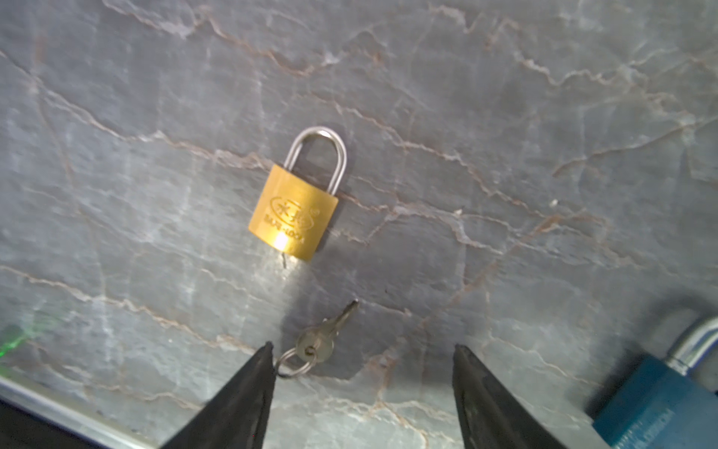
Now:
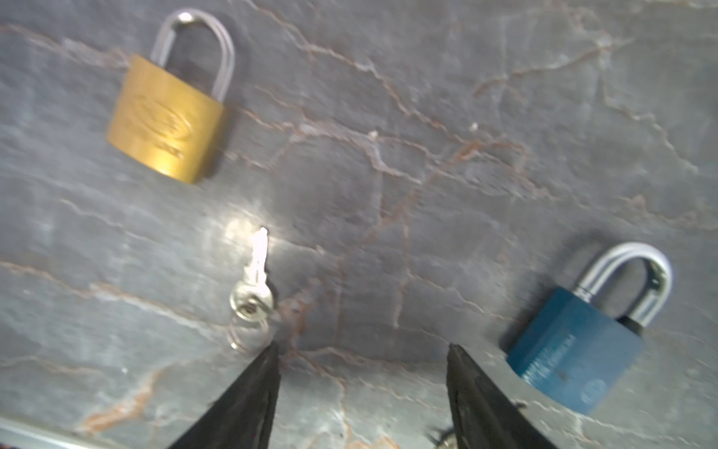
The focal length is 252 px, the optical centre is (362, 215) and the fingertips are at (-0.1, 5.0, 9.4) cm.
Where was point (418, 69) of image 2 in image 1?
[500, 156]
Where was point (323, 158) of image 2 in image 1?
[413, 233]
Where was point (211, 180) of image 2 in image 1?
[318, 253]
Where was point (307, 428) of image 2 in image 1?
out of view
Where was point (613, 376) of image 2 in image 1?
out of view
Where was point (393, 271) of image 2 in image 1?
[475, 332]
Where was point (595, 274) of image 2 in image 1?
[692, 345]
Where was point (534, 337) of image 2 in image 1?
[626, 407]
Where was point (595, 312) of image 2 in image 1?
[694, 386]
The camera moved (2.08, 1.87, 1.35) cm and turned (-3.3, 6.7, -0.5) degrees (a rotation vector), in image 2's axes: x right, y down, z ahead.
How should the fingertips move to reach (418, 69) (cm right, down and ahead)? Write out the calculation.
Match in image 1: (500, 156)
Lens distortion: small
With the camera's turn undone = (500, 156) rotated by (3.3, -6.7, 0.5) degrees = (466, 145)
Parallax in y = 145 - 69 = 76 px
Pixels from centre = 145 - 215 = -70 px
Depth = (focal length * move down - pixels from centre * move ahead) / parallax = (252 * 1.87 - (-70) * 1.35) / 76 = (471.24 - (-94.5)) / 76 = 565.74 / 76 = 7.4 cm
Right of the camera ≈ 1.6 cm
Down from the camera ≈ -4.1 cm
Offset = (right, down, depth) - fingertips = (1.6, -4.1, 7.4) - (-0.1, 5.0, 9.4) = (1.7, -9.1, -2.0) cm
Is that point where the fingertips would close? no
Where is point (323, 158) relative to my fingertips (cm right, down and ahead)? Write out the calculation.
Match in image 1: (413, 233)
Lens distortion: small, but non-square pixels can throw off triangulation
Estimated depth ≈ 8.3 cm
Right of the camera = (x - centre x) * depth / focal length = (323 - 362) * 8.3 / 252 = -1.3 cm
Down from the camera = (y - centre y) * depth / focal length = (158 - 215) * 8.3 / 252 = -1.9 cm
Offset = (right, down, depth) - fingertips = (-1.3, -1.9, 8.3) - (-0.1, 5.0, 9.4) = (-1.2, -6.9, -1.1) cm
Is that point where the fingertips would close? no
